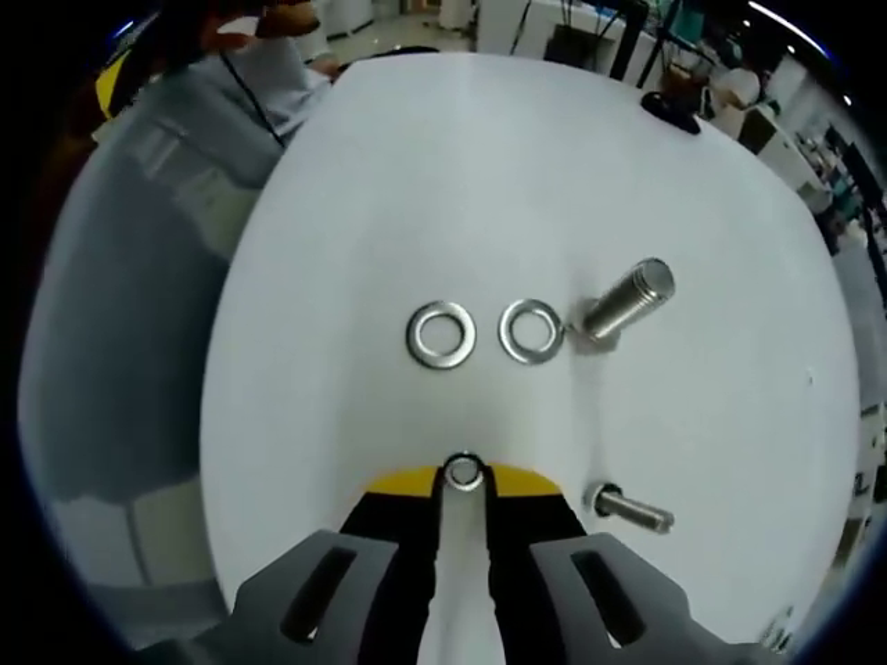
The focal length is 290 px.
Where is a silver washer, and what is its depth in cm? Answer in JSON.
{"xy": [433, 359], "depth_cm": 14.6}
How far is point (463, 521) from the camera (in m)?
0.12
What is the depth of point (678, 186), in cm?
19.6
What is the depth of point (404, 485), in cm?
8.6
